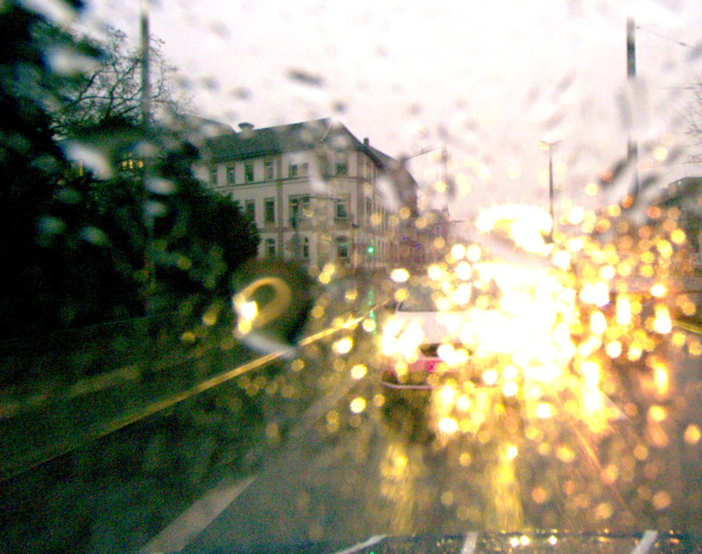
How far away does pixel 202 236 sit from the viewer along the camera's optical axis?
469 inches

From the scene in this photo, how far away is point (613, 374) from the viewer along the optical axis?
10.3m

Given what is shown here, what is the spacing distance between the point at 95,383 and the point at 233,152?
167 feet

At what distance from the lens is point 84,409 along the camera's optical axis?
23.2 ft

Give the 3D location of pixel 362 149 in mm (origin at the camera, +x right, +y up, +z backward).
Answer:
(1475, 11674, -49020)

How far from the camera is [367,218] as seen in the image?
5022 centimetres

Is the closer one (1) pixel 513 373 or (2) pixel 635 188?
(1) pixel 513 373

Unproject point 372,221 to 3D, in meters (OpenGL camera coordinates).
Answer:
(2.57, 5.38, -51.81)

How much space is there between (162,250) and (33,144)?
389cm

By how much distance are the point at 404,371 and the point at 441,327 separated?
874 millimetres

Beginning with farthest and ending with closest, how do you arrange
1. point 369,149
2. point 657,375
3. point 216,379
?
point 369,149 → point 216,379 → point 657,375

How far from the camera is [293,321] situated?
13.6 m

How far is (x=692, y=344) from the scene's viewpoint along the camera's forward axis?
29.2 ft

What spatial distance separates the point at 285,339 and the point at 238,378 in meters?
4.36

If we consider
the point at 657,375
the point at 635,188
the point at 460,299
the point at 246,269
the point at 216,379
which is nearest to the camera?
the point at 460,299

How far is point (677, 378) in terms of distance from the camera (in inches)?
253

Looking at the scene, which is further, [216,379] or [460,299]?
[216,379]

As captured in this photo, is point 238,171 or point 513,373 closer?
point 513,373

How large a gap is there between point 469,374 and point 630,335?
20.7 feet

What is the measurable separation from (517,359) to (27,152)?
687 centimetres

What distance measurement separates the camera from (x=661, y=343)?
9.34m

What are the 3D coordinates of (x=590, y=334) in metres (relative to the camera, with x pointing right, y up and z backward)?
(5.26, -1.29, -10.73)

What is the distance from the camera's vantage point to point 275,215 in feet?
174
